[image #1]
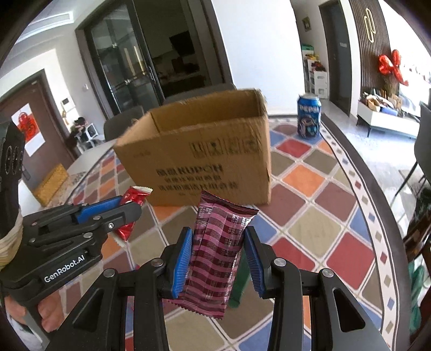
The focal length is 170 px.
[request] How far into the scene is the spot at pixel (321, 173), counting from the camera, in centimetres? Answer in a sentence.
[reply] The spot at pixel (321, 173) appears at a camera distance of 28.0 cm.
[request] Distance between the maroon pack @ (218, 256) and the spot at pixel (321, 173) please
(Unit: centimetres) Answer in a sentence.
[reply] The Euclidean distance from the maroon pack @ (218, 256) to the spot at pixel (321, 173) measures 27.4 cm.
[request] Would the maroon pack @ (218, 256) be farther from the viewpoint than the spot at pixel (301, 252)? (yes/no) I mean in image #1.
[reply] no
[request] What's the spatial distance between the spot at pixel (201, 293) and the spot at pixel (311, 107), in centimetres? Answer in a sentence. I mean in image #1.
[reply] The real-world distance between the spot at pixel (201, 293) and the spot at pixel (311, 107) is approximately 40.4 cm.
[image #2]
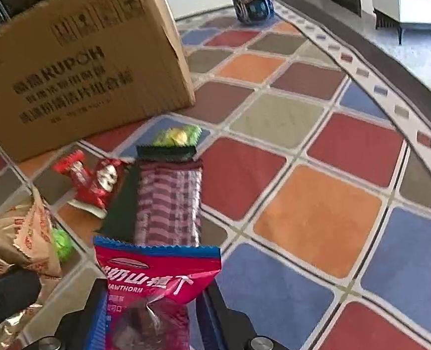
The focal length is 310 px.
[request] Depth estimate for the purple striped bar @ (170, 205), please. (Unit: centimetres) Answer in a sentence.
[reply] From the viewpoint of this photo, the purple striped bar @ (170, 205) is 19.1 cm away.
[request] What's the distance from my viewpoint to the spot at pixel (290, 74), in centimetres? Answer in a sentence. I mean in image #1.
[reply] From where the picture was taken, the spot at pixel (290, 74) is about 101.0 cm away.
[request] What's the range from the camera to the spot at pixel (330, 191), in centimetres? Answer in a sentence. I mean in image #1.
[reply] The spot at pixel (330, 191) lies at roughly 24.5 cm from the camera.
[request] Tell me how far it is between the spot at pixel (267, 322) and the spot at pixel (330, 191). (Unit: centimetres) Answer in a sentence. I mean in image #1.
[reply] The distance from the spot at pixel (267, 322) to the spot at pixel (330, 191) is 23.3 cm.
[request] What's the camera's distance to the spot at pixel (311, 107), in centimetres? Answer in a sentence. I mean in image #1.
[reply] The estimated depth of the spot at pixel (311, 107) from the camera is 30.9 cm.
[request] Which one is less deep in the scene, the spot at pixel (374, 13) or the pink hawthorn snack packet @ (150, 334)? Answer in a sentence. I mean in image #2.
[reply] Between the spot at pixel (374, 13) and the pink hawthorn snack packet @ (150, 334), the lens is nearest to the pink hawthorn snack packet @ (150, 334).
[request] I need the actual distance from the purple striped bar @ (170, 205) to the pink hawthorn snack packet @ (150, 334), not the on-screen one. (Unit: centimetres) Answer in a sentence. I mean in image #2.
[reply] The distance separating the purple striped bar @ (170, 205) and the pink hawthorn snack packet @ (150, 334) is roughly 10.2 cm.
